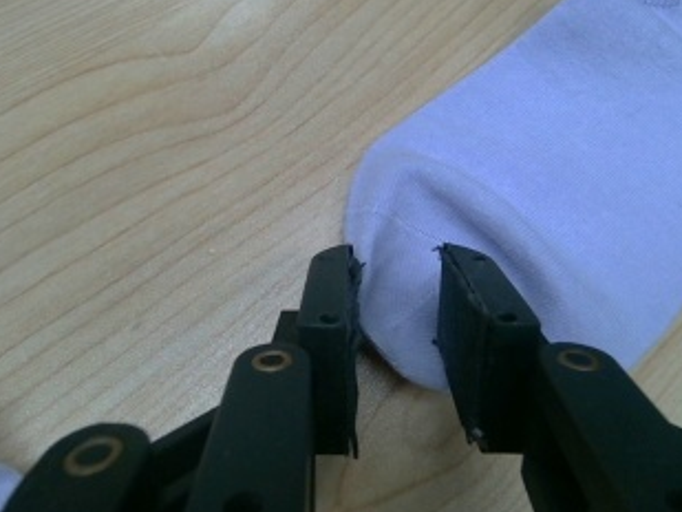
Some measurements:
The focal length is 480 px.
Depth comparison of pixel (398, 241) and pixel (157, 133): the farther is pixel (157, 133).
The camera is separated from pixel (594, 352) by 6.9 cm.
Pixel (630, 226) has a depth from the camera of 12.0 cm.
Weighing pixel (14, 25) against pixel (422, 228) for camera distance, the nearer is pixel (422, 228).
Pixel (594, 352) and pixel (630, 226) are 6.6 cm apart.
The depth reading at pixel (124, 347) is 10.5 cm.
